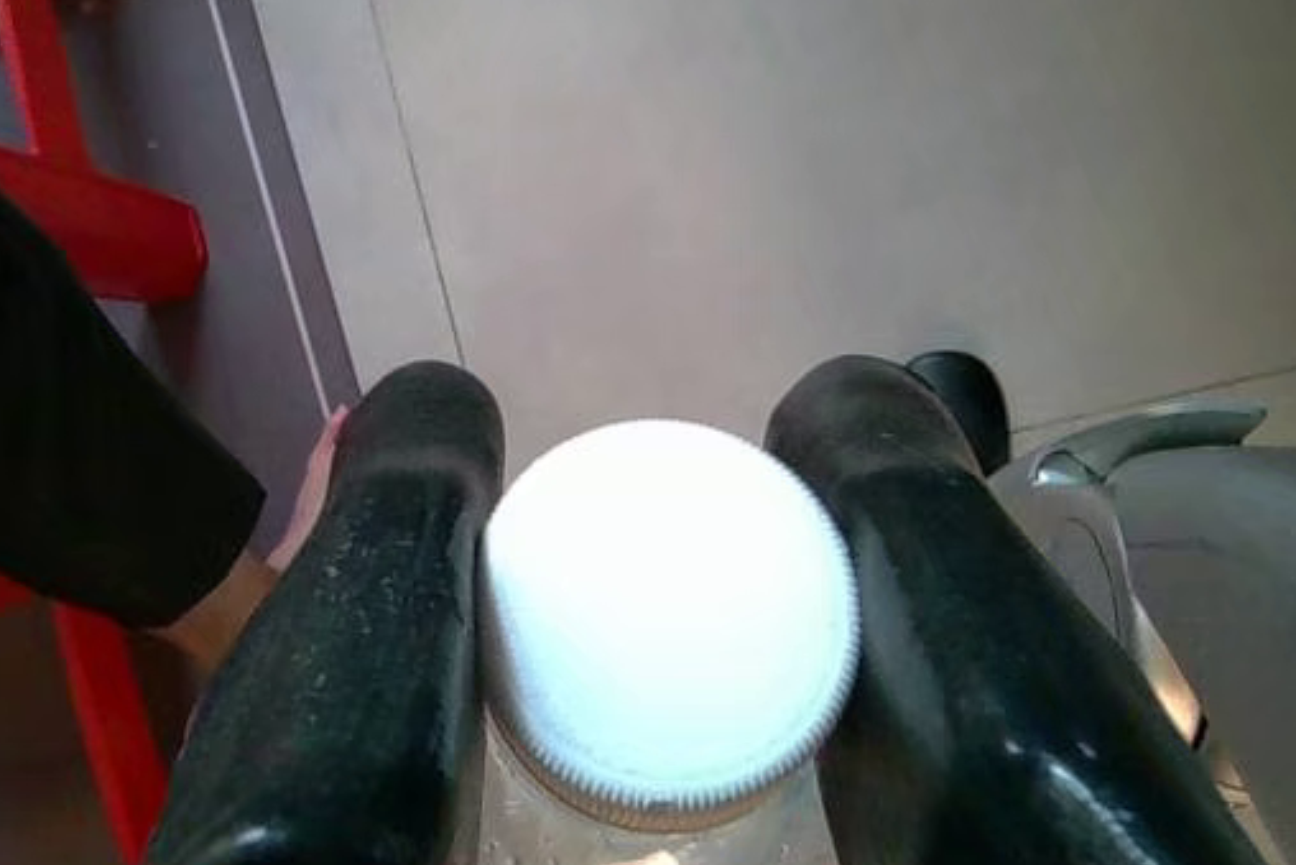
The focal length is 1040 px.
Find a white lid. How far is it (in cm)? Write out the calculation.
Position in the image: (672, 590)
Edges: (669, 422), (669, 825)
Size in pixels = 825 - 422 = 403 px
Actual size: about 2.9 cm
Depth = focal length * actual size / size in pixels = 1040 * 2.9 / 403 = 7.5 cm
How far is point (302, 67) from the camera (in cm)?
72.1
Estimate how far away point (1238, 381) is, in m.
0.588
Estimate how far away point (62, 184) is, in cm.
62.6
